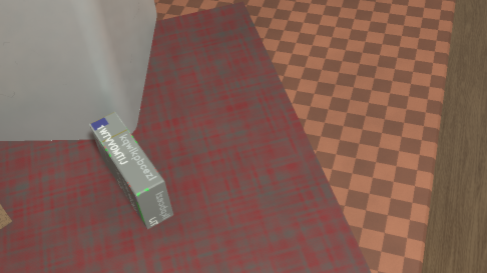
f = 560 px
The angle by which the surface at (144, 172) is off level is 0°.
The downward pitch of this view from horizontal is 49°.
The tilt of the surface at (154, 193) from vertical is 0°.
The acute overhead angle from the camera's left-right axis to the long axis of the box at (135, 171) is 57°.
